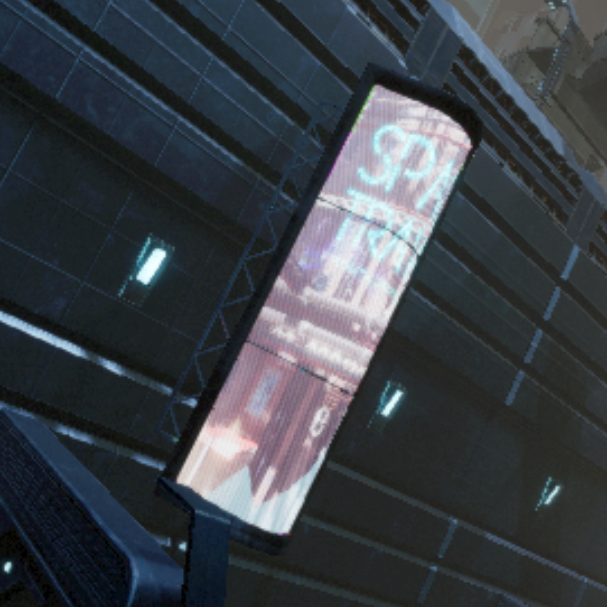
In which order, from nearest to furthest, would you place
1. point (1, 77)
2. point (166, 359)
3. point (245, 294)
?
point (1, 77)
point (166, 359)
point (245, 294)

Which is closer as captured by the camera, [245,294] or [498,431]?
[245,294]

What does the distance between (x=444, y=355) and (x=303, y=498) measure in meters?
3.86

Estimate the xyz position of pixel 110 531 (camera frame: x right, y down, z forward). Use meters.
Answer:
(-1.62, 1.87, 5.92)

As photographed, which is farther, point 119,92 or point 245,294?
point 245,294

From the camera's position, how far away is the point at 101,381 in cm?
891

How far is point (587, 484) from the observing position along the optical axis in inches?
715

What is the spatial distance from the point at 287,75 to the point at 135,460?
18.4 ft

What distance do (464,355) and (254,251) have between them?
519 centimetres

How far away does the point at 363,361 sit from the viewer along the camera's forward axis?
40.3ft

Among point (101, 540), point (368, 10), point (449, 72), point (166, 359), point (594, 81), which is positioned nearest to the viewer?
point (101, 540)

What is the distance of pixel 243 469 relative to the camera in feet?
35.4

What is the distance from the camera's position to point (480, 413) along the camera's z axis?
48.4 ft

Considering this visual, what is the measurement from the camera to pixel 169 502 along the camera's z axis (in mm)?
10033

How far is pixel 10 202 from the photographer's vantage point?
782 cm

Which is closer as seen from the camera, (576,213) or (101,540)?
(101,540)

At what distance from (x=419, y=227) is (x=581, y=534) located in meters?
10.2

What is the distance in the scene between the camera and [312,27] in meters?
9.78

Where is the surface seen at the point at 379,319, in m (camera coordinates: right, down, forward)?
(1.16, 0.21, 11.99)

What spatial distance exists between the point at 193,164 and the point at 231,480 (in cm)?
474

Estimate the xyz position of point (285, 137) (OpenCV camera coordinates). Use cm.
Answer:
(-29, -234, 991)

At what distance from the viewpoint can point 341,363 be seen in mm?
11954

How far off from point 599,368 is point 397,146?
8399 mm
